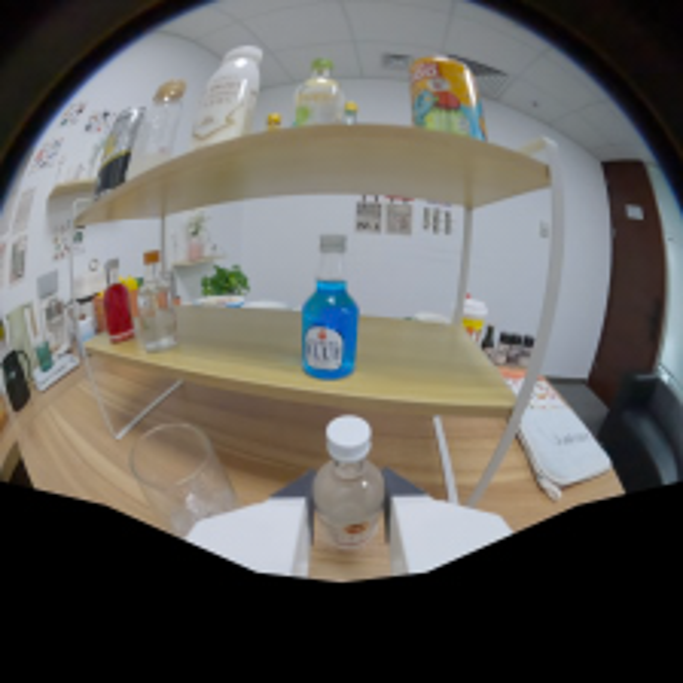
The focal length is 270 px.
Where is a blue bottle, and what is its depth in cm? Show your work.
Pixel: (330, 315)
Endpoints: (330, 236), (330, 376)
Size in the image = 376 − 236 = 140 px
Physical size ≈ 9.5 cm
Depth = focal length × physical size / size in the image = 270 × 9.5 / 140 = 18.3 cm
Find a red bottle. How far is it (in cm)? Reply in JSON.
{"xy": [117, 303], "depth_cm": 21.5}
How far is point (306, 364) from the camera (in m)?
0.190
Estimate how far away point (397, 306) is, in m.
1.972
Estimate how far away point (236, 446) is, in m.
0.319
